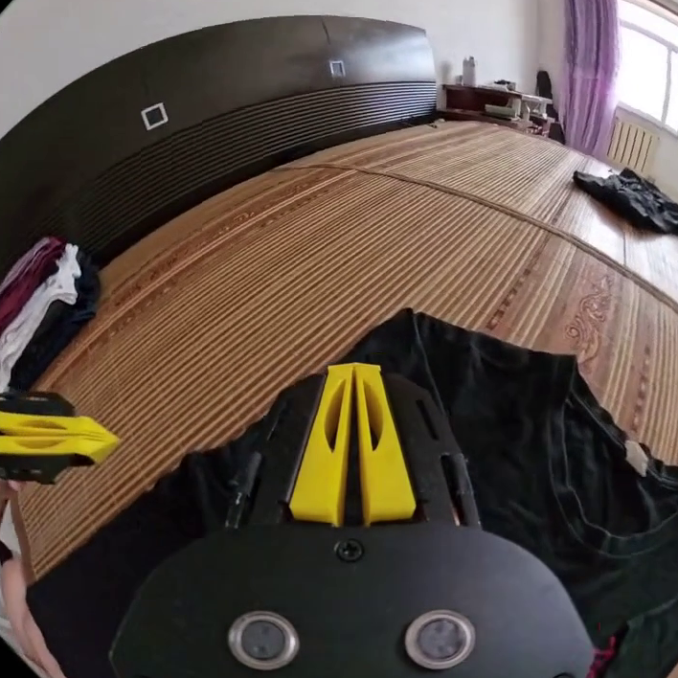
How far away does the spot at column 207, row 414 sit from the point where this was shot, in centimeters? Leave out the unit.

30.4

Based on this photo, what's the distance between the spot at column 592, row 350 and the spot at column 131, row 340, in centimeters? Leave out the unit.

71.6

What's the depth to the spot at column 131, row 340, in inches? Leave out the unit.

16.1

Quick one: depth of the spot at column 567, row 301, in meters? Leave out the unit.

0.300

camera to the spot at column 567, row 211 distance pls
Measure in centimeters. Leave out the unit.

44.1

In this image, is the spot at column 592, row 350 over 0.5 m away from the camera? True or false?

False

